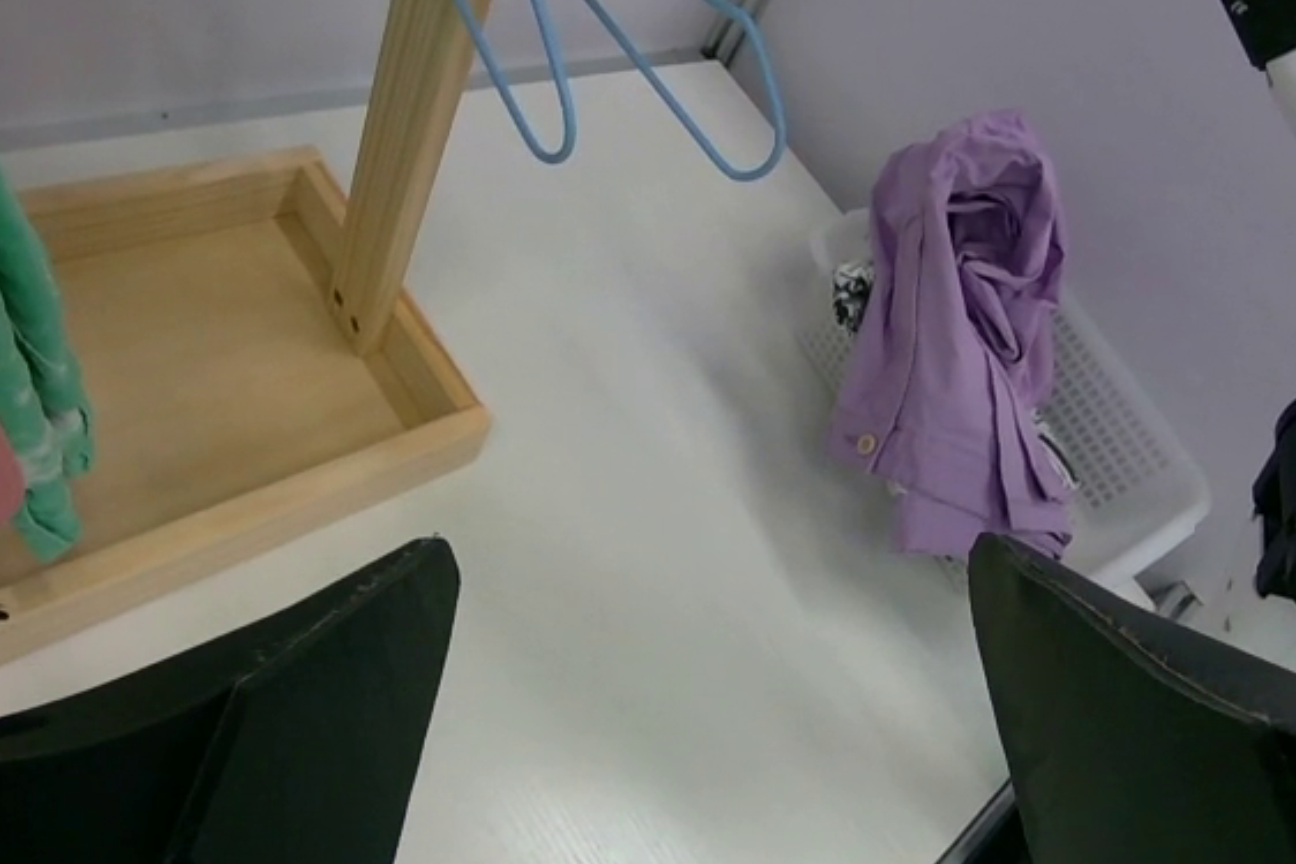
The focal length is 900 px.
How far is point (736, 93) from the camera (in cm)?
94.7
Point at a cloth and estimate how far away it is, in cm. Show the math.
Position in the image: (951, 372)
Edges: (944, 133), (951, 554)
Size in pixels = √((951 - 944)² + (554 - 133)²) = 421 px
Actual size ≈ 28.9 cm
Distance = focal length · actual size / size in pixels = 900 · 28.9 / 421 = 61.8 cm
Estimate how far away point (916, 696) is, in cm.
65.3
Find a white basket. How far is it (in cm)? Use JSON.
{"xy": [1140, 501], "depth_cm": 78.2}
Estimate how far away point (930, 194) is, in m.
0.609
